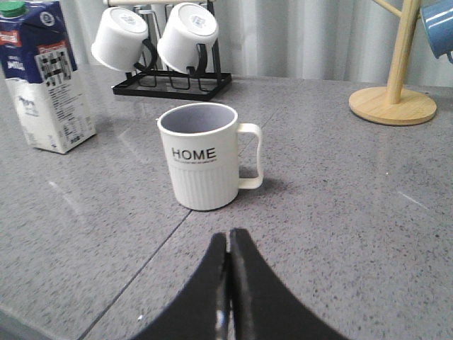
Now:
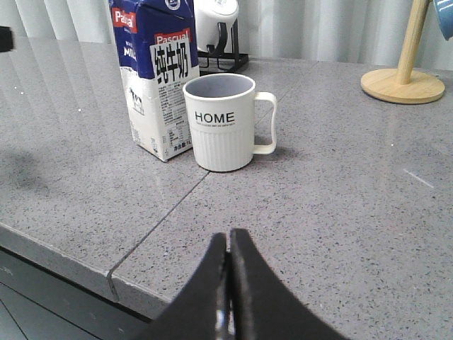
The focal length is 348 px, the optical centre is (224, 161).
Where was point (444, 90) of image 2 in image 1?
[436, 109]
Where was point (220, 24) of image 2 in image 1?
[199, 45]
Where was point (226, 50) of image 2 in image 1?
[207, 70]
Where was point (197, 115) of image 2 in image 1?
[175, 152]
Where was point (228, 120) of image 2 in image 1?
[209, 156]
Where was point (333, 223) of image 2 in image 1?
[329, 271]
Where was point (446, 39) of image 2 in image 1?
[437, 57]
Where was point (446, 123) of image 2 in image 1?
[441, 146]
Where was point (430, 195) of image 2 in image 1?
[433, 233]
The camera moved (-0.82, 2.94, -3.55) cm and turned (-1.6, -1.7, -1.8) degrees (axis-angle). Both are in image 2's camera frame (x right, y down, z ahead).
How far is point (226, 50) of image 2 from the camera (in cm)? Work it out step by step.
In image 1: (207, 70)
Lens distortion: small
Corrected for the turn = (207, 70) rotated by (1.6, 1.7, 1.8) degrees = (220, 59)
Parallax in y = 59 - 50 = 9 px, too small to triangulate
Estimated depth: about 80.8 cm
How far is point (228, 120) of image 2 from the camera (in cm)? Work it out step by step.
In image 1: (209, 156)
Lens distortion: small
Corrected for the turn = (209, 156) rotated by (1.6, 1.7, 1.8) degrees = (220, 146)
Parallax in y = 146 - 120 = 26 px
Pixels from centre = 146 - 161 = -15 px
Depth = (focal length * move down - pixels from centre * move ahead) / parallax = (348 * 2.94 - (-15) * (-3.55)) / 26 = (1023.12 - 53.25) / 26 = 969.87 / 26 = 37.3 cm
